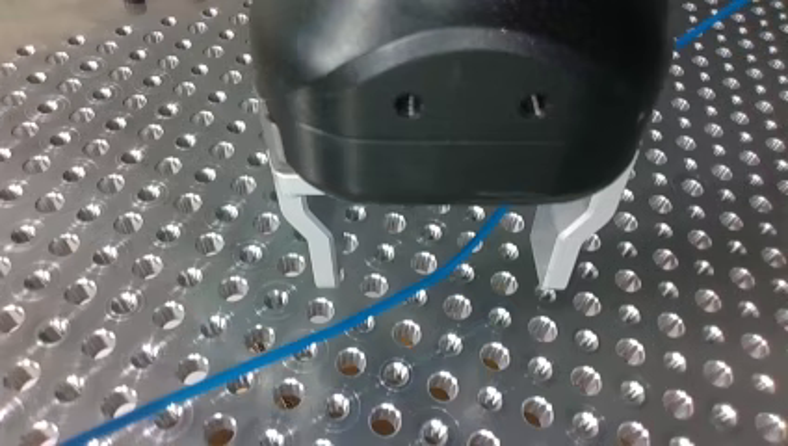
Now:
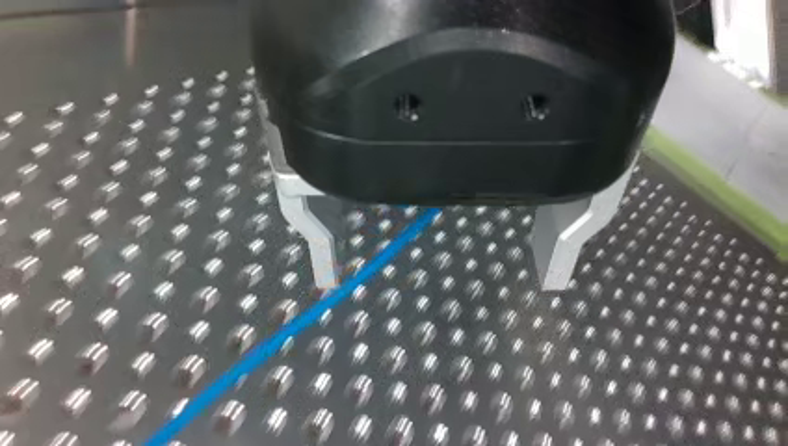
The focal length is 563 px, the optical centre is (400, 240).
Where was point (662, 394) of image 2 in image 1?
out of view
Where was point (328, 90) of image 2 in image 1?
moved
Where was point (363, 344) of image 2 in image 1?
[736, 97]
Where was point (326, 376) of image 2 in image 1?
[711, 109]
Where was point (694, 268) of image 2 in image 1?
out of view
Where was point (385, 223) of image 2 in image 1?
[743, 30]
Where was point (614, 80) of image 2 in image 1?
on the gripper
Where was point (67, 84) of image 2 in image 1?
out of view
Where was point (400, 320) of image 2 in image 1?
[764, 88]
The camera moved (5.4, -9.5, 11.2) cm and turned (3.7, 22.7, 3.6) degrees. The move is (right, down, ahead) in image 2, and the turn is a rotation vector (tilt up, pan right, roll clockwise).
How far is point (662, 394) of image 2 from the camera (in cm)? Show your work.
In image 1: out of view, so can't triangulate
Estimated depth ~ 25.4 cm
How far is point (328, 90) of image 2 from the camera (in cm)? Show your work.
In image 1: it moved, so can't triangulate
Estimated depth ~ 8.3 cm
